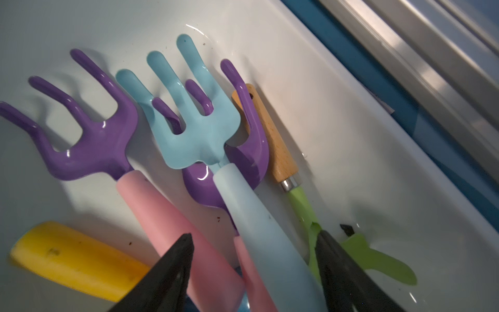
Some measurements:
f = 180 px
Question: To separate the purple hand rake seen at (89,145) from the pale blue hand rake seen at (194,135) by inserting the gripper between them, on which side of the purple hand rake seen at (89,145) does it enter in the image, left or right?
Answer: Right.

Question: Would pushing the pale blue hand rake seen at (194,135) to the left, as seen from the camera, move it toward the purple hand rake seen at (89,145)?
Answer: Yes.

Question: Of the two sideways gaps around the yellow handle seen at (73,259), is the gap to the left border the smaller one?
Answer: Yes.

